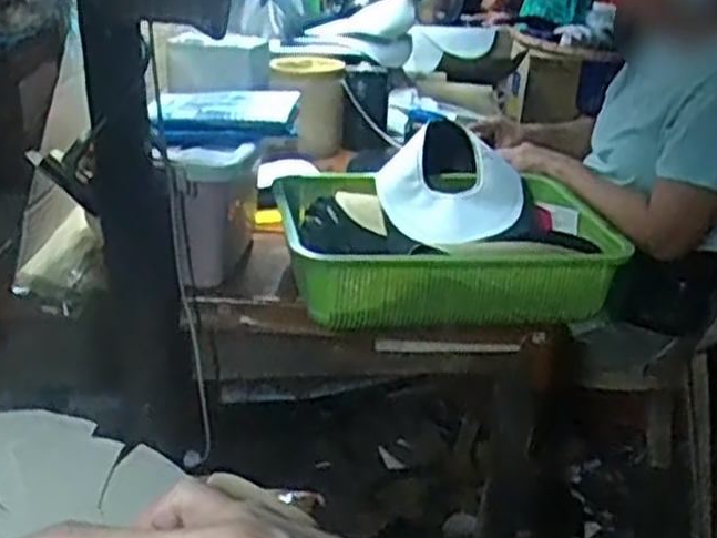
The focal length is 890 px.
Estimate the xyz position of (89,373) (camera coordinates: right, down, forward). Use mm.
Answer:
(-329, 127, 1086)

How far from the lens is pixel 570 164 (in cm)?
139.2

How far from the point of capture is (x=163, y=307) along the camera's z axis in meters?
1.047

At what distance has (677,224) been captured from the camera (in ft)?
4.458

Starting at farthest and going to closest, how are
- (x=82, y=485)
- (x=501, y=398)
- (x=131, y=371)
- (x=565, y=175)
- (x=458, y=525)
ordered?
(x=458, y=525) > (x=565, y=175) > (x=501, y=398) > (x=131, y=371) > (x=82, y=485)

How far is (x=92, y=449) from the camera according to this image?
49.9 cm

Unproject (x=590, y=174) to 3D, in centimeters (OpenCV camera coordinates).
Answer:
(36.6, -14.9, 141.2)

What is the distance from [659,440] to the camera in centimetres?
172.6

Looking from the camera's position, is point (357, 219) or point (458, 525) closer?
point (357, 219)

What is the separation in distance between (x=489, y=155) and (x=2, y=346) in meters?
0.661

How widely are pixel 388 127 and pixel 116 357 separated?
0.846 meters

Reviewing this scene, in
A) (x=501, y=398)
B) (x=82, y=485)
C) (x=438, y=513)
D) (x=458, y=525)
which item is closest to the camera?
(x=82, y=485)

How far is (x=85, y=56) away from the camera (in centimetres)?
91.4

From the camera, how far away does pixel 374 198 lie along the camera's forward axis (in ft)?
3.736

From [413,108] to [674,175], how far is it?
2.172 ft

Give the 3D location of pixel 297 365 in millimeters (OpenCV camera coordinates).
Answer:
(-77, 121, 1119)

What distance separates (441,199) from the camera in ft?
3.691

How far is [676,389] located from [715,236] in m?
0.267

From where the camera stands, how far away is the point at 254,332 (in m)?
1.077

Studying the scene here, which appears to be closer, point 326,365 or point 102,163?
point 102,163

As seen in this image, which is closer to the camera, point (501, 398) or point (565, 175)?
point (501, 398)

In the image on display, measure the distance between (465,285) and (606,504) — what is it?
0.899 m

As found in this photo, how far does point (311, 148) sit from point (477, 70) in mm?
487
